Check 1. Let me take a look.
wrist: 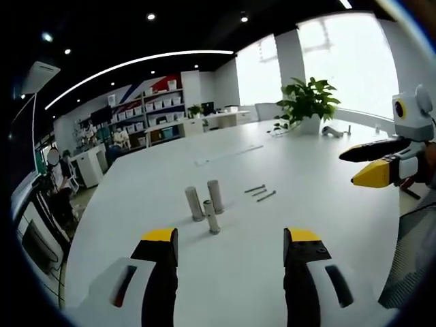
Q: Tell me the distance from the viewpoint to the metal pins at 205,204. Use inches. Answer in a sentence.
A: From the viewpoint of this photo, the metal pins at 205,204 are 7.9 inches away.
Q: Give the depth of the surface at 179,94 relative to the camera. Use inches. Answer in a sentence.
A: The range from the camera to the surface at 179,94 is 182.7 inches.
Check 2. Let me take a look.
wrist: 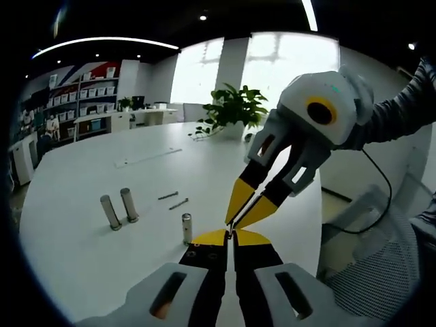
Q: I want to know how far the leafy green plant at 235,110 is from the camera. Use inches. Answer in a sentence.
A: The leafy green plant at 235,110 appears at a camera distance of 31.7 inches.
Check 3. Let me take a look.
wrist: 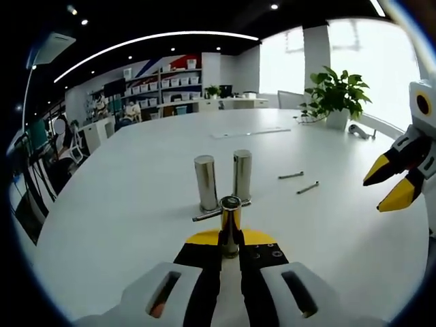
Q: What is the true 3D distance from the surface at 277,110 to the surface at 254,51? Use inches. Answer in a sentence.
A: The 3D distance between the surface at 277,110 and the surface at 254,51 comes to 168.7 inches.
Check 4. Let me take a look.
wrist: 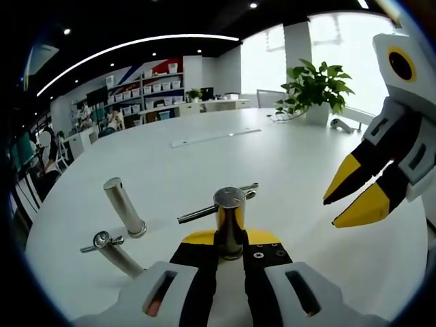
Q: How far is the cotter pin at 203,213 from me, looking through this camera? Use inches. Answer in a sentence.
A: The cotter pin at 203,213 appears at a camera distance of 3.2 inches.
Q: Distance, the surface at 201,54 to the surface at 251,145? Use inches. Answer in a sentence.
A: Between the surface at 201,54 and the surface at 251,145, the distance is 234.4 inches.
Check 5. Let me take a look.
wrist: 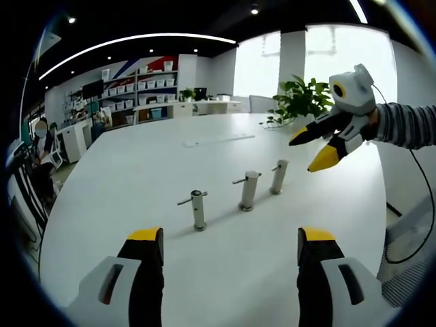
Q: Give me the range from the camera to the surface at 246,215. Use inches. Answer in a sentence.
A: From the viewpoint of this photo, the surface at 246,215 is 8.6 inches away.
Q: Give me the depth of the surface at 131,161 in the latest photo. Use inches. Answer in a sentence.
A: The surface at 131,161 in the latest photo has a depth from the camera of 13.8 inches.
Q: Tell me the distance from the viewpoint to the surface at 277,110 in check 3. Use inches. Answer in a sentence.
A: The depth of the surface at 277,110 in check 3 is 43.1 inches.
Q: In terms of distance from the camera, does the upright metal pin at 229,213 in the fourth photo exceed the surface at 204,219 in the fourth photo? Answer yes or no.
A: no
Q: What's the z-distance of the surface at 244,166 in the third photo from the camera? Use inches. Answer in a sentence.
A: In camera coordinates, the surface at 244,166 in the third photo has a depth of 5.8 inches.
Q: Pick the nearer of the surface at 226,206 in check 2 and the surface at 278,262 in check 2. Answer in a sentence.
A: In the comparison between the surface at 226,206 in check 2 and the surface at 278,262 in check 2, the closer to the camera is the surface at 278,262 in check 2.
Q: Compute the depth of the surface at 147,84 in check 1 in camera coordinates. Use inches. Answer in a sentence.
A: The scene depth at the surface at 147,84 in check 1 is 164.6 inches.
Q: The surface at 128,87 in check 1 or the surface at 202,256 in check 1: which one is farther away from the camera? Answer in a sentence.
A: Seen from the camera, of the surface at 128,87 in check 1 and the surface at 202,256 in check 1 the further one is the surface at 128,87 in check 1.
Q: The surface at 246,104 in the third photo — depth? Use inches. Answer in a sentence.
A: The camera is separated from the surface at 246,104 in the third photo by 131.2 inches.
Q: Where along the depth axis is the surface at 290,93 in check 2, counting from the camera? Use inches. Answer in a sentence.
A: The distance between the lens and the surface at 290,93 in check 2 is 4.0 inches.
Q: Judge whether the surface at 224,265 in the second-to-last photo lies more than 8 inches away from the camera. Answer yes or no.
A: no
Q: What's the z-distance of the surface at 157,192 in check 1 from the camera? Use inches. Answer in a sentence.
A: From the lens, the surface at 157,192 in check 1 is about 14.0 inches away.
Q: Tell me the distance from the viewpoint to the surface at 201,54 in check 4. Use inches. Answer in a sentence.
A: The range from the camera to the surface at 201,54 in check 4 is 169.7 inches.
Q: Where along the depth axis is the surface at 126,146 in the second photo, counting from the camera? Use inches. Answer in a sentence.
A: From the look of it, the surface at 126,146 in the second photo is 21.8 inches from the camera.
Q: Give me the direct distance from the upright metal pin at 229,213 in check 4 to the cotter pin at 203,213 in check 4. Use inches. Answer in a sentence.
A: A string stretched from the upright metal pin at 229,213 in check 4 to the cotter pin at 203,213 in check 4 would measure 0.6 inches.
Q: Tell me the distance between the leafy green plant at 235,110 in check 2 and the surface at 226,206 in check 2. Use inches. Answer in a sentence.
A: The distance from the leafy green plant at 235,110 in check 2 to the surface at 226,206 in check 2 is 25.7 inches.
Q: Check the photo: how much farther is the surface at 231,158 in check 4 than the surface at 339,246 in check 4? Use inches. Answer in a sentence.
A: The extra depth of the surface at 231,158 in check 4 over the surface at 339,246 in check 4 is 7.2 inches.
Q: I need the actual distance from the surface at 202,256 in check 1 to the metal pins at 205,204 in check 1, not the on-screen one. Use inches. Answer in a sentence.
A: A straight line from the surface at 202,256 in check 1 to the metal pins at 205,204 in check 1 would be 3.1 inches long.
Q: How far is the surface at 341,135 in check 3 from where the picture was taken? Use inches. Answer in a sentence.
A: The z-distance from the camera to the surface at 341,135 in check 3 is 19.8 inches.
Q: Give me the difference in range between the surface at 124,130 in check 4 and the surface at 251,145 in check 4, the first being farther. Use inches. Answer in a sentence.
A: With the surface at 251,145 in check 4 set to zero depth, the surface at 124,130 in check 4 sits at 13.9 inches.
